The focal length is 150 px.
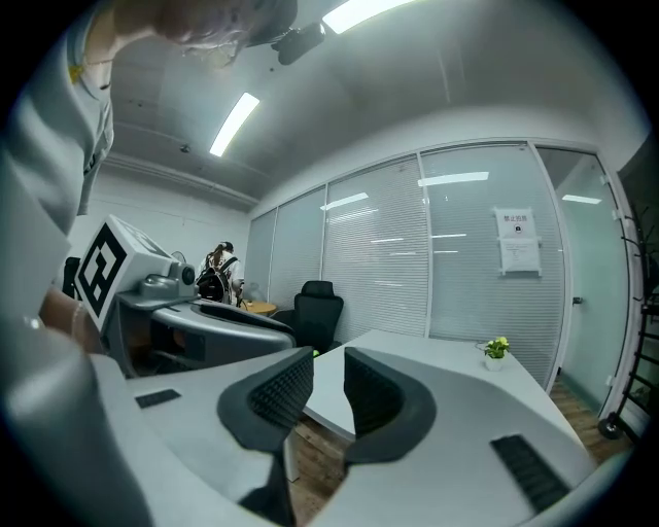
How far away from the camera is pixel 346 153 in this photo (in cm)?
167.3

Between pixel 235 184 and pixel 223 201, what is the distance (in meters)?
0.414

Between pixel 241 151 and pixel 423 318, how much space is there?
3551 millimetres

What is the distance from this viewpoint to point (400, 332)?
1.132 metres

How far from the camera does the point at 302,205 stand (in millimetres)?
2030

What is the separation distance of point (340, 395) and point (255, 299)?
2.380m

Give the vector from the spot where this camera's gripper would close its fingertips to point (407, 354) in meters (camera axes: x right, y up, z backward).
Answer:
(0.439, -0.442, -0.635)

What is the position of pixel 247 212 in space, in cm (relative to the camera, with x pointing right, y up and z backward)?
(-169.9, 110.5, -292.2)

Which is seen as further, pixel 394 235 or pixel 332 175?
pixel 332 175

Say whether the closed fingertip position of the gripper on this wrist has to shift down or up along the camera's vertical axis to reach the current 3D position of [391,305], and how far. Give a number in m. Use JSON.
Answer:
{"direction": "down", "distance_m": 0.273}

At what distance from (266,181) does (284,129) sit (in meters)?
1.159

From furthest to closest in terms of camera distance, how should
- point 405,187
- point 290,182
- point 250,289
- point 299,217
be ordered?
point 250,289, point 290,182, point 299,217, point 405,187

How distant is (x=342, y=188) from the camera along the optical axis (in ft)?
5.438

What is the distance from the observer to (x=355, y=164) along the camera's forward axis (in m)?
1.577

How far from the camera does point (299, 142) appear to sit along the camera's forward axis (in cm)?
218.5

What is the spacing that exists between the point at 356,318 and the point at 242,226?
278.1 centimetres

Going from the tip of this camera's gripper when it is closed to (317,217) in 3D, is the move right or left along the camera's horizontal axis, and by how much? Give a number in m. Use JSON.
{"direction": "left", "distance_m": 0.135}

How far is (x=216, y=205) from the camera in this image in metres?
2.468

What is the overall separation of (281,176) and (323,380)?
9.601ft

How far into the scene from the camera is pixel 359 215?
1.486m

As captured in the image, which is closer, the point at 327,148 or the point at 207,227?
the point at 327,148

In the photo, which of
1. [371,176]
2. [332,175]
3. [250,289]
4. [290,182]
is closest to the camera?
[371,176]

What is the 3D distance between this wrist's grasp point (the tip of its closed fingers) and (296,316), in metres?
1.460

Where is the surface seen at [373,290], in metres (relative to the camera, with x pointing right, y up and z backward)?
(0.382, -0.220, -1.318)

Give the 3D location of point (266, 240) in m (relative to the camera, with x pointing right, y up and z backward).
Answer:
(-1.049, 0.420, -2.455)

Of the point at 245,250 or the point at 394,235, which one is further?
the point at 245,250

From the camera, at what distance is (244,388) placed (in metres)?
0.067
